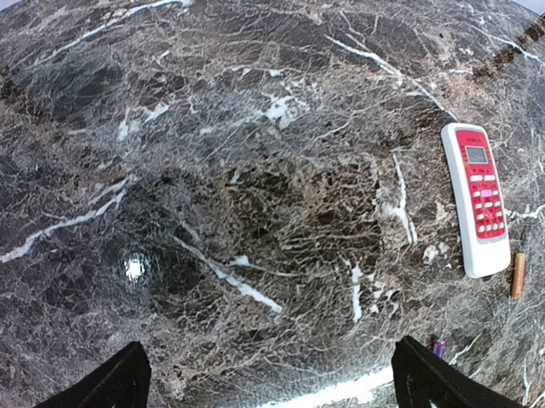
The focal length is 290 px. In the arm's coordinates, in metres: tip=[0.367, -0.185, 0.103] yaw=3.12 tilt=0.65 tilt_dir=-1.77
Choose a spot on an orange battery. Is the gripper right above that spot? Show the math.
Orange battery: pixel (515, 282)
Where the gripper would land: (253, 319)
Offset right in the picture ~ 0.247 m
Offset up in the picture ~ 0.001 m
Picture right, in the arm's axes = (cos(yaw), sin(yaw)) = (cos(3.12), sin(3.12)) = (-1.000, 0.022)
Picture up, in the arm's axes = (-sin(yaw), cos(yaw)) = (-0.022, -1.000)
Move = offset right * picture right + offset up * picture up = 0.247 * (-1.000, 0.022) + 0.001 * (-0.022, -1.000) = (-0.247, 0.004) m
Goal = tip + move = (0.367, -0.185) + (-0.247, 0.004) = (0.120, -0.181) m
Distance to move = sqrt((-0.247)**2 + 0.004**2) = 0.247 m
Lined up (within 0.02 m)? 0.247 >= 0.02, so no
